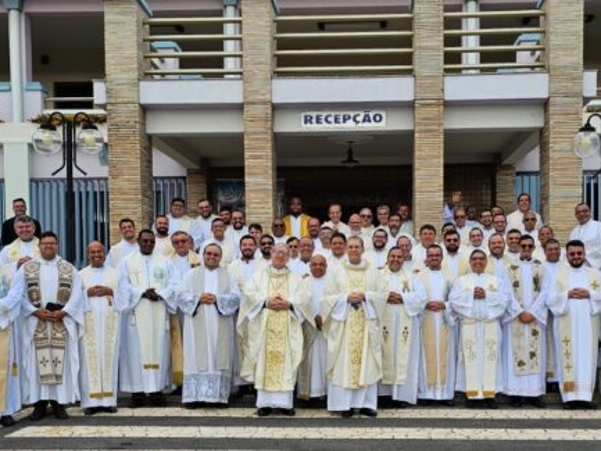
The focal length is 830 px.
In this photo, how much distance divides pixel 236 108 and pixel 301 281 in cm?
450

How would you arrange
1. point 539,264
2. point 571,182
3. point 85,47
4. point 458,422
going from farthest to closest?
1. point 85,47
2. point 571,182
3. point 539,264
4. point 458,422

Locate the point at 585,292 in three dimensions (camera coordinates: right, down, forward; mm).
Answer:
(3006, 704, 8872)

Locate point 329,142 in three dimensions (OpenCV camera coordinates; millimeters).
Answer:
(508, -1455, 14583)

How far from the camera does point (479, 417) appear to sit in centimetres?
839

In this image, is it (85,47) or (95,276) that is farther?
(85,47)

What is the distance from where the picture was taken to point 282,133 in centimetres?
1261

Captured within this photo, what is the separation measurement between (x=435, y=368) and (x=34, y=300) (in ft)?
14.0

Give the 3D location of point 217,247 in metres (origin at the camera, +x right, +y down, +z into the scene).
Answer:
(-0.91, 0.24, 9.13)

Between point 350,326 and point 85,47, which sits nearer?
point 350,326

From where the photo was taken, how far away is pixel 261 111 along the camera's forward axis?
39.8 ft

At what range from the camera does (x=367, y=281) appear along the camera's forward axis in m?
8.69

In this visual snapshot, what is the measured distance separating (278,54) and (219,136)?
5.28 ft

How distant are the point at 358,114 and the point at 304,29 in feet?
22.6

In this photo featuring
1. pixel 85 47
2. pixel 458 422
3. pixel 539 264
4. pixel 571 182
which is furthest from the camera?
pixel 85 47

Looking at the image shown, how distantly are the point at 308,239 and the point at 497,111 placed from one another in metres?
4.44

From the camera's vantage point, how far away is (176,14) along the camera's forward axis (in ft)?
56.5

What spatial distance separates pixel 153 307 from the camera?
900cm

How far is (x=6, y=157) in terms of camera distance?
53.5 feet

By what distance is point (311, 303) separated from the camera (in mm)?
8566

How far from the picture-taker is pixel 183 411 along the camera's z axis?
8.67 m

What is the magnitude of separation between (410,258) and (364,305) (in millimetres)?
1720

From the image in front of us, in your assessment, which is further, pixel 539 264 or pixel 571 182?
pixel 571 182
